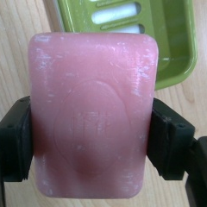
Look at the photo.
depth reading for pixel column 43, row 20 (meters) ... 0.144
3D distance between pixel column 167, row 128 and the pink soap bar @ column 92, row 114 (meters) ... 0.028
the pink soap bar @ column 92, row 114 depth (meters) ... 0.065
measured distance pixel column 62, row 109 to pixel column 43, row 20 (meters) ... 0.111
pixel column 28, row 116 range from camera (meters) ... 0.069
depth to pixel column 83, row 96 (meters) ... 0.063
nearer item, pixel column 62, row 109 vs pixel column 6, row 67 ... pixel column 62, row 109
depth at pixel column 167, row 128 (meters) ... 0.072
